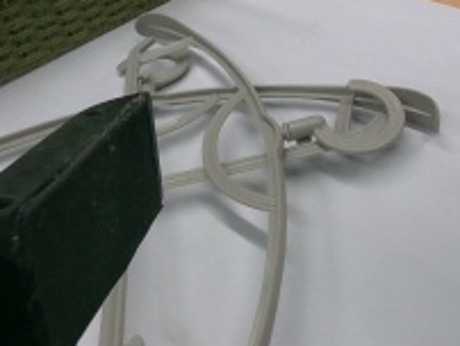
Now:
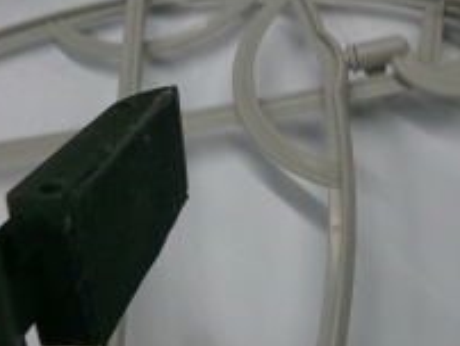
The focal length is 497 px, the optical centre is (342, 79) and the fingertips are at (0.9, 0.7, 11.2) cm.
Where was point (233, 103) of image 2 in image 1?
[202, 167]
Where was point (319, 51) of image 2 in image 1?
[264, 129]
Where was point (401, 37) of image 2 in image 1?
[321, 116]
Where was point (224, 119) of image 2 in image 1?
[195, 178]
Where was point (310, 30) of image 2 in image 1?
[257, 115]
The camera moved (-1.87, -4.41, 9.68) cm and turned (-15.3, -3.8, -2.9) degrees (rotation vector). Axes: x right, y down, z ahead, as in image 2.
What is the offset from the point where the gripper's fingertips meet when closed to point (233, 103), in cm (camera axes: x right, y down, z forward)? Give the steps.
Match in image 1: (202, 167)
Lens distortion: small
With the camera's turn undone = (202, 167) rotated by (15.3, 3.8, 2.9) degrees = (237, 27)
Disparity in y = 27 - 103 = -76 px
Pixels from centre = 27 - 79 = -52 px
Depth = (focal length * move down - pixels from centre * move ahead) / disparity = (497 * (-4.41) - (-52) * 9.68) / (-76) = (-2191.77 - (-503.36)) / (-76) = -1688.41 / (-76) = 22.2 cm
Right of the camera = (x - centre x) * depth / focal length = (233 - 342) * 22.2 / 497 = -4.9 cm
Down from the camera = (y - centre y) * depth / focal length = (103 - 79) * 22.2 / 497 = 1.1 cm
Offset = (right, down, depth) - fingertips = (-4.9, 1.1, 22.2) - (0.9, 0.7, 11.2) = (-5.8, 0.4, 11.0) cm
Would closing now pinch that exact spot? no
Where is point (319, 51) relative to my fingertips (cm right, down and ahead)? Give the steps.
Match in image 1: (264, 129)
Lens distortion: small
With the camera's turn undone = (264, 129) rotated by (15.3, 3.8, 2.9) degrees = (298, -8)
Disparity in y = -8 - 51 = -59 px
Pixels from centre = -8 - 79 = -87 px
Depth = (focal length * move down - pixels from centre * move ahead) / disparity = (497 * (-4.41) - (-87) * 9.68) / (-59) = (-2191.77 - (-842.16)) / (-59) = -1349.61 / (-59) = 22.9 cm
Right of the camera = (x - centre x) * depth / focal length = (319 - 342) * 22.9 / 497 = -1.1 cm
Down from the camera = (y - centre y) * depth / focal length = (51 - 79) * 22.9 / 497 = -1.3 cm
Offset = (right, down, depth) - fingertips = (-1.1, -1.3, 22.9) - (0.9, 0.7, 11.2) = (-2.0, -2.0, 11.7) cm
Would closing now pinch that exact spot? no
